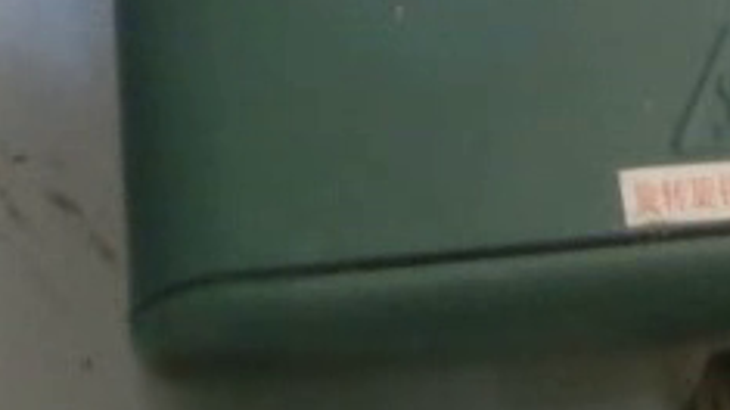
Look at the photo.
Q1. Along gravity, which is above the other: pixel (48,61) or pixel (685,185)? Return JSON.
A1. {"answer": "pixel (685,185)"}

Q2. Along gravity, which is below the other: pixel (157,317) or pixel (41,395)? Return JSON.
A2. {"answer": "pixel (41,395)"}

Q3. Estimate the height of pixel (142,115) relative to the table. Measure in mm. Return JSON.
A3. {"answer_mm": 157}

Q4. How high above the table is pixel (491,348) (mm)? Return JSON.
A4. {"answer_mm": 151}

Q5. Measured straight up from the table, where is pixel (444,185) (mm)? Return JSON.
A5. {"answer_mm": 160}

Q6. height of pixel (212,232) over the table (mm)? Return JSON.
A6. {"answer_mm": 159}

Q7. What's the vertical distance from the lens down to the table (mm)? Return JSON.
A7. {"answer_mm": 326}

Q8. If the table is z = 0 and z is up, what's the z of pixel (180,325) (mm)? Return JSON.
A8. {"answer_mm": 155}

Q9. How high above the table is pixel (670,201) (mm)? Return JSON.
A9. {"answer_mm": 160}

